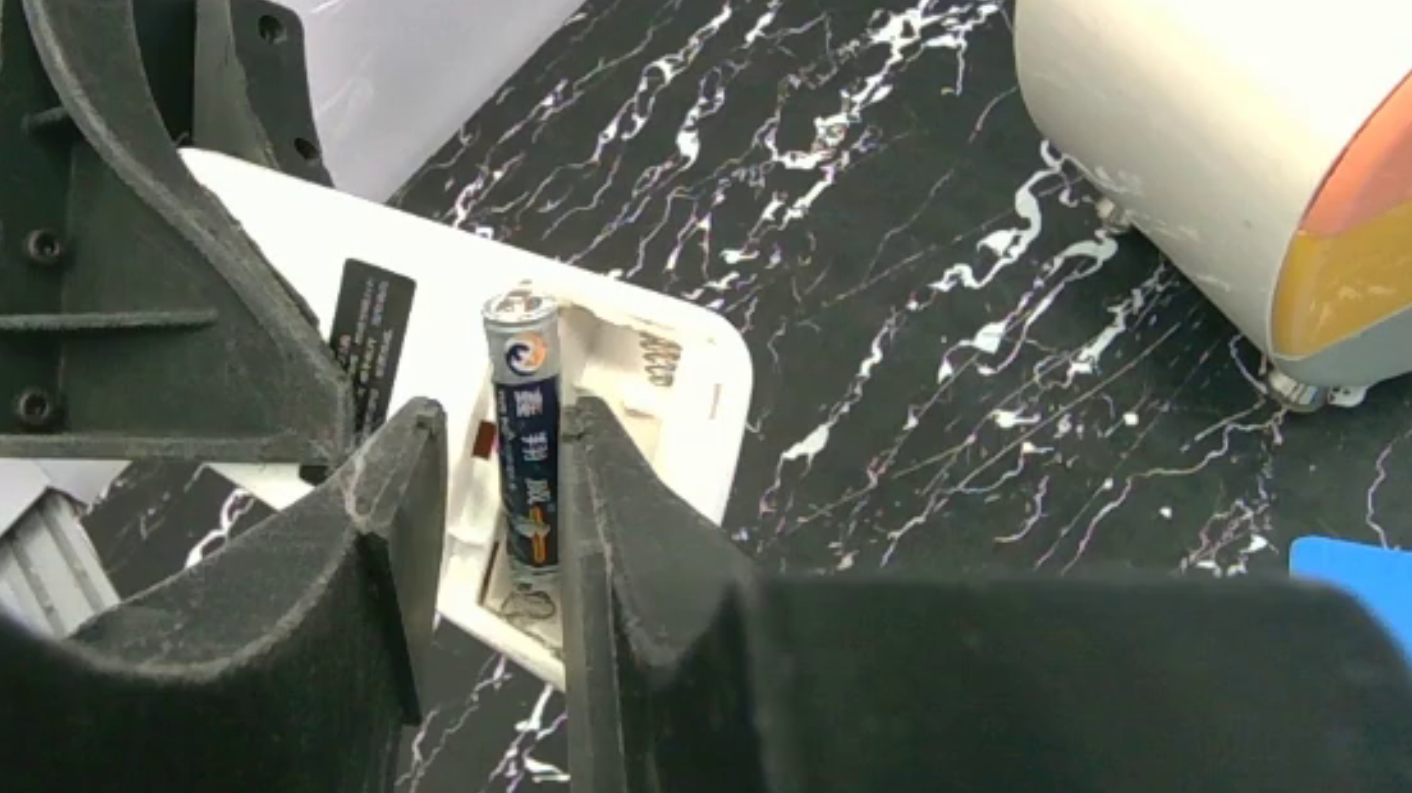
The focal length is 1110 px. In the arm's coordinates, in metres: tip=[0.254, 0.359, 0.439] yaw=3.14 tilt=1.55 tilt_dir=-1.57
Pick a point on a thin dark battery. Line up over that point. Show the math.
Thin dark battery: at (517, 313)
Where the gripper would land: (519, 449)
Offset right in the image: about 0.008 m
Offset up in the image: about 0.009 m
Image right, in the arm's axes = (cos(yaw), sin(yaw)) = (cos(3.14), sin(3.14)) = (-1.000, 0.002)
Image up, in the arm's axes = (-sin(yaw), cos(yaw)) = (-0.002, -1.000)
Move = offset right * image right + offset up * image up = 0.008 * (-1.000, 0.002) + 0.009 * (-0.002, -1.000) = (-0.008, -0.009) m
Target = tip + move = (0.254, 0.359) + (-0.008, -0.009) = (0.246, 0.350) m
Length of the move = sqrt((-0.008)^2 + (-0.009)^2) = 0.012 m
Lined up already (within 0.02 m)? 0.012 < 0.02, so yes
